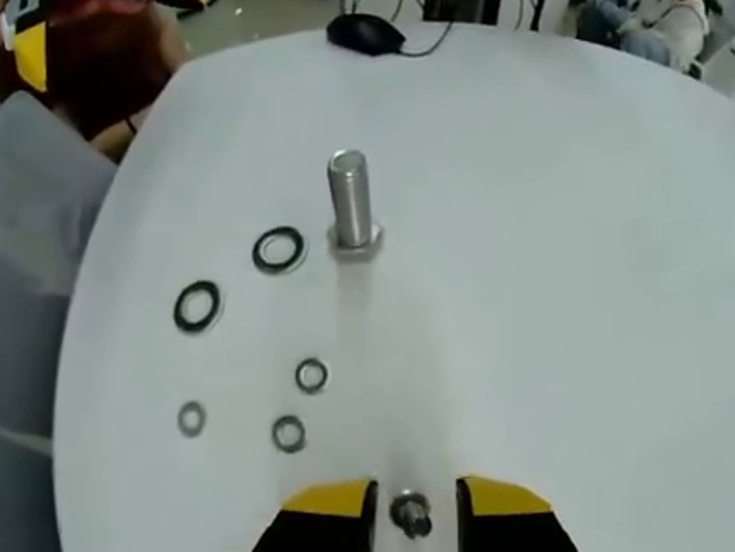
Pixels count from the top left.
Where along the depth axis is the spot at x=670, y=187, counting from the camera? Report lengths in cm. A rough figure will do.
25
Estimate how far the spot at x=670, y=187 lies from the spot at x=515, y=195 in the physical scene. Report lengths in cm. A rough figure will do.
18
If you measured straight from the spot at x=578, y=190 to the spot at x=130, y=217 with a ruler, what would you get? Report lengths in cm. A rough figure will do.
36
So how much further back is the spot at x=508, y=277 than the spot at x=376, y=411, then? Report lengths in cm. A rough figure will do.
3
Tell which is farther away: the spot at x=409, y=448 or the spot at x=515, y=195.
spot at x=515, y=195
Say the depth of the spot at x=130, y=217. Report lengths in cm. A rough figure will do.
26
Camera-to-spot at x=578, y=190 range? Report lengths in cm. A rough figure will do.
24
